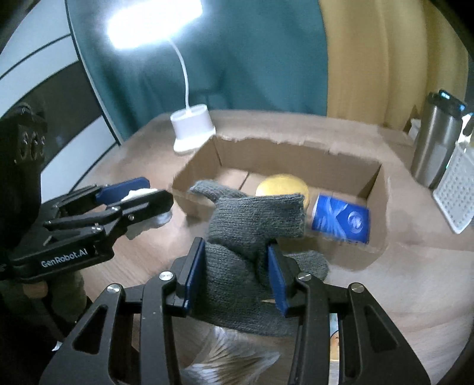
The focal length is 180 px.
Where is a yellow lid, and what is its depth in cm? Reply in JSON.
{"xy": [280, 183], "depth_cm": 19.1}
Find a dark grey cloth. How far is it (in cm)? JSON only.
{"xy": [244, 222], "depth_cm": 11.4}
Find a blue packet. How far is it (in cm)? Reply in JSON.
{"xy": [341, 219], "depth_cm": 18.9}
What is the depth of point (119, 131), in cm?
54.3
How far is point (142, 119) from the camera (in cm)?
61.7
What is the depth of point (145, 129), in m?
0.571
